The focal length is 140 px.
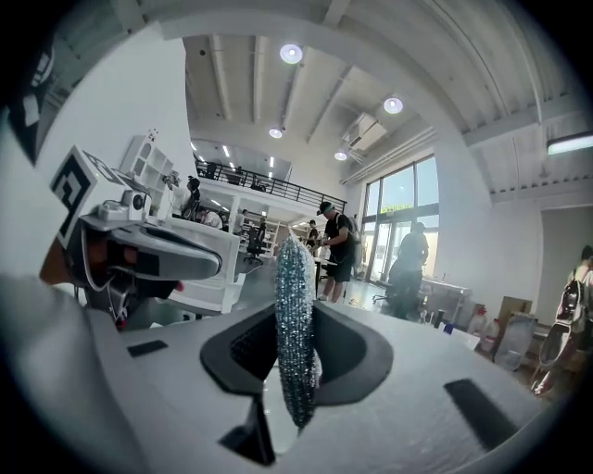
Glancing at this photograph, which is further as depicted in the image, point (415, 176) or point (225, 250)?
point (415, 176)

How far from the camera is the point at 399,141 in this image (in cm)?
341.2

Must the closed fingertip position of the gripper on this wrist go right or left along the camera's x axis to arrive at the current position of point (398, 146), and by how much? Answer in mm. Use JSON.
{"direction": "right", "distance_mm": 3167}

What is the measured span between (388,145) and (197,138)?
305.10 inches

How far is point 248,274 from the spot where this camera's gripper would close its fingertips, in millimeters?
3325

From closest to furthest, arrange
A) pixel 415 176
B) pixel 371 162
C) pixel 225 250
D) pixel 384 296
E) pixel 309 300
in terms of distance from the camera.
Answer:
pixel 309 300, pixel 225 250, pixel 384 296, pixel 415 176, pixel 371 162

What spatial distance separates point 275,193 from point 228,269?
5768 mm

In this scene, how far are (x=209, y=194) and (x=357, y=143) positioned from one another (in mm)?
6569

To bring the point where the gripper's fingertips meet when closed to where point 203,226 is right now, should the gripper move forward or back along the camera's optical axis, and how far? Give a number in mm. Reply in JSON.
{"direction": "forward", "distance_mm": 530}

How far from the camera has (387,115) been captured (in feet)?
10.394

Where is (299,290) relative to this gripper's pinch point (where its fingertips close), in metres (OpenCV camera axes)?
(0.007, -0.017, -0.026)

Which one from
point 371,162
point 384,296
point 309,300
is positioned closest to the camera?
point 309,300

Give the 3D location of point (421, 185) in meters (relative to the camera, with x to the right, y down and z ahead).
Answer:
(3.767, -1.426, 3.355)

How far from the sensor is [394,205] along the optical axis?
432.4 cm

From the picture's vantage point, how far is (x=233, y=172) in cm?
568.3

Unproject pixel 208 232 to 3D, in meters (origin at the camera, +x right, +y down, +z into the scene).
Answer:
(-0.477, 0.006, 0.659)

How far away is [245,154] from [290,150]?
208.7cm

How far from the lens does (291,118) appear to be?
478.9cm

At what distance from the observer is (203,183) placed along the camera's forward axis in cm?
515.7

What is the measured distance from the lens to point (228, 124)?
15.908 feet

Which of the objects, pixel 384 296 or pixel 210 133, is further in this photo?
pixel 210 133

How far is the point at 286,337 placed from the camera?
73 millimetres

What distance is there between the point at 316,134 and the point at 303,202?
10.136 ft

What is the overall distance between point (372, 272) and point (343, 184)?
14.351 feet

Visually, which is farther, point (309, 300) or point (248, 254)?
point (248, 254)

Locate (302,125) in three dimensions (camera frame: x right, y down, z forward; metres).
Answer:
(0.143, -4.537, 5.070)

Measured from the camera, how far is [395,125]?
11.157 feet
